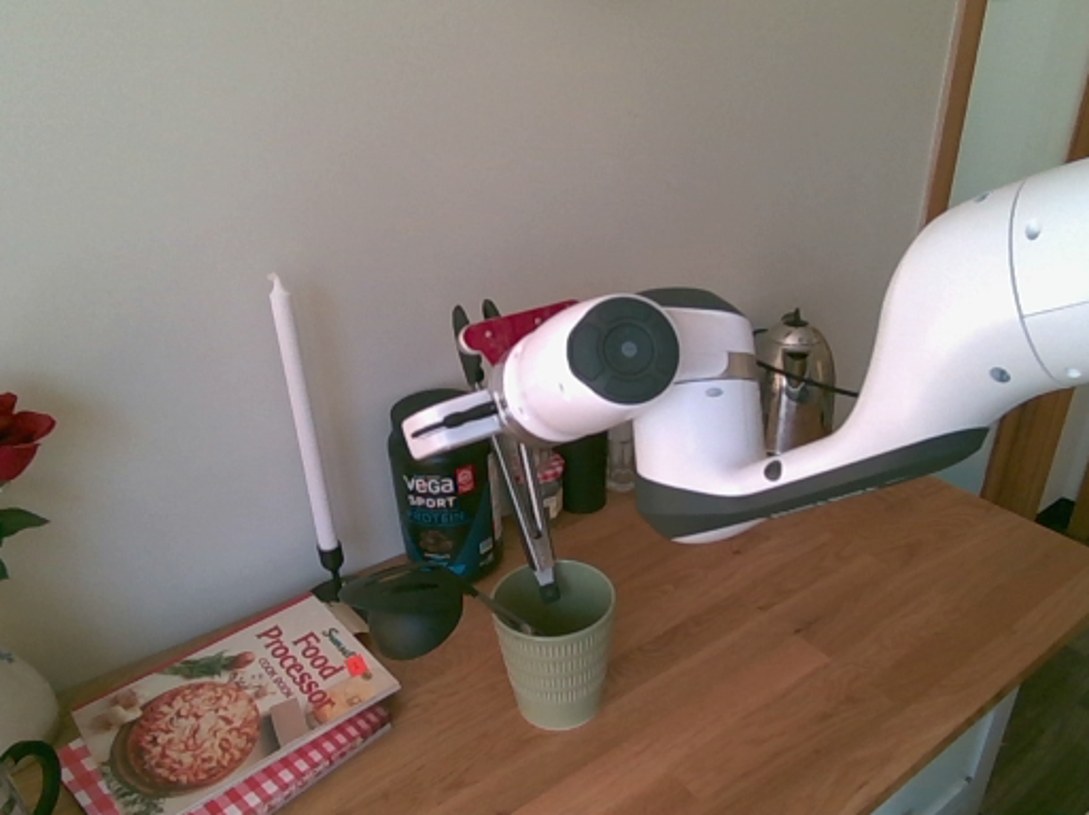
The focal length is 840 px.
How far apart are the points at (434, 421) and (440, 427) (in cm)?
1.9
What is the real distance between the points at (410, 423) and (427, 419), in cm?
3.3
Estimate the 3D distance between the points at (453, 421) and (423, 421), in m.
0.036
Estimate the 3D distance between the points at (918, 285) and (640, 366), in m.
0.168
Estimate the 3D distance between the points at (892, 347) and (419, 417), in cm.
37.0
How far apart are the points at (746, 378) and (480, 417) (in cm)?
20.6
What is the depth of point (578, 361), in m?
0.525
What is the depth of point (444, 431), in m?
0.662
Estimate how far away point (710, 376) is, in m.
0.584
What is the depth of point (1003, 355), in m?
0.425
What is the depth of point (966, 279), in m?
0.422
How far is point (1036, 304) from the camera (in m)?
0.416
